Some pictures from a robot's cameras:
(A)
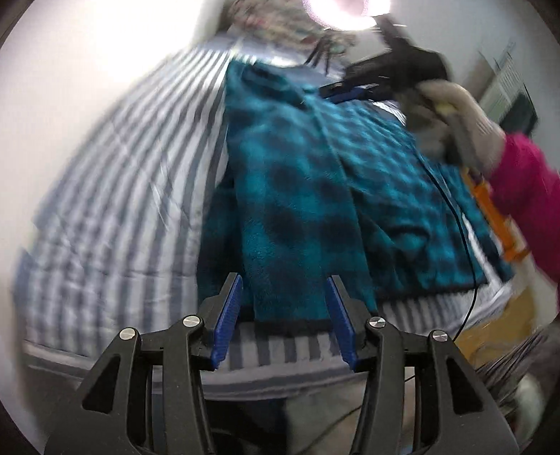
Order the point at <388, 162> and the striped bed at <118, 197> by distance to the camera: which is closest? The striped bed at <118, 197>.
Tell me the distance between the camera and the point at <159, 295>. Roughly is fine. Approximately 147 millimeters.
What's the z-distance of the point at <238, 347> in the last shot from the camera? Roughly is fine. Approximately 149 millimeters.
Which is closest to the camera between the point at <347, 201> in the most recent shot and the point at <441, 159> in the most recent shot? The point at <441, 159> in the most recent shot.
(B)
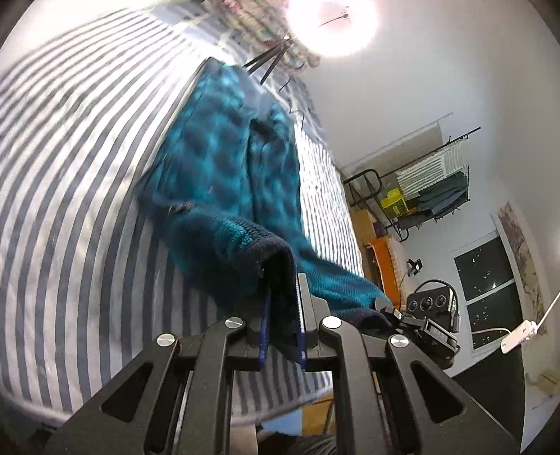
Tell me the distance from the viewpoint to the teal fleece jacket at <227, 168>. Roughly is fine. Approximately 310 millimeters.
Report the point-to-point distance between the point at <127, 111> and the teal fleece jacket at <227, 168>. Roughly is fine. Approximately 178 millimeters.
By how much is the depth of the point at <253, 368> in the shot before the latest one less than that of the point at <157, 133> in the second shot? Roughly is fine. 110 millimeters.
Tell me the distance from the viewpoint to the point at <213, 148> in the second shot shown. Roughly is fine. Approximately 300 millimeters.
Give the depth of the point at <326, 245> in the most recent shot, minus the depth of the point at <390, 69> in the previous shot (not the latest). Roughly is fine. 378 millimeters.
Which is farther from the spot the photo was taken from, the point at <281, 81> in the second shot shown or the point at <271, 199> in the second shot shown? The point at <281, 81> in the second shot shown.
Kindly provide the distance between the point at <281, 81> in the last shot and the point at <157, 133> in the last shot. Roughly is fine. Approximately 977 millimeters.
